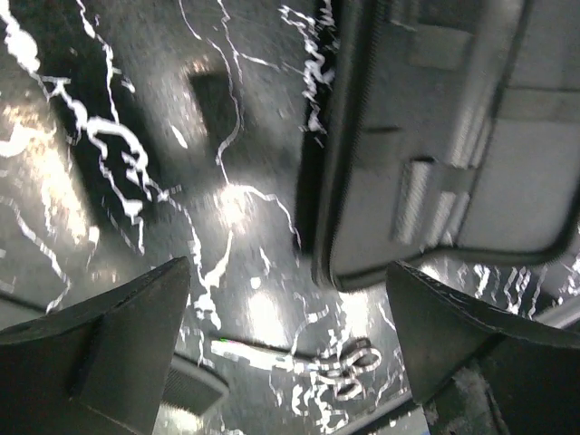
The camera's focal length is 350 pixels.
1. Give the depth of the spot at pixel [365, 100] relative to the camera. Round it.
16 cm
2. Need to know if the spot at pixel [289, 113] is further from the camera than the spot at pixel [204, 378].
No
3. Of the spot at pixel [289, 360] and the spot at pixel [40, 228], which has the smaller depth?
The spot at pixel [40, 228]
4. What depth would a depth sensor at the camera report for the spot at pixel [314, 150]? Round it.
19 cm
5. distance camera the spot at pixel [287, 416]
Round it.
28 cm
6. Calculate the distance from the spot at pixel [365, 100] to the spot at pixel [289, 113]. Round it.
4 cm
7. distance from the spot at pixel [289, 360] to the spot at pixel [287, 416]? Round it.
7 cm
